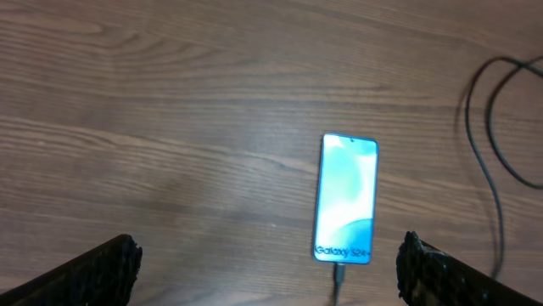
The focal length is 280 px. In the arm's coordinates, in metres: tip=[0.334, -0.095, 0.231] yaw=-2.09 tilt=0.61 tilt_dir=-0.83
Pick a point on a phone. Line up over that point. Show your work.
Phone: at (348, 178)
Spot straight below the gripper: (229, 205)
Error right in the image: about 0.147 m
Error up in the image: about 0.035 m
Image right, in the arm's axes = (cos(yaw), sin(yaw)) = (cos(-2.09), sin(-2.09)) = (-0.496, -0.868)
Image up, in the arm's axes = (-sin(yaw), cos(yaw)) = (0.868, -0.496)
Move = error right * image right + error up * image up = 0.147 * (-0.496, -0.868) + 0.035 * (0.868, -0.496) = (-0.043, -0.145) m
Goal = tip + move = (0.334, -0.095) + (-0.043, -0.145) = (0.291, -0.240) m
Distance to move = sqrt((-0.043)^2 + (-0.145)^2) = 0.151 m
Lined up already (within 0.02 m)? 0.151 >= 0.02, so no
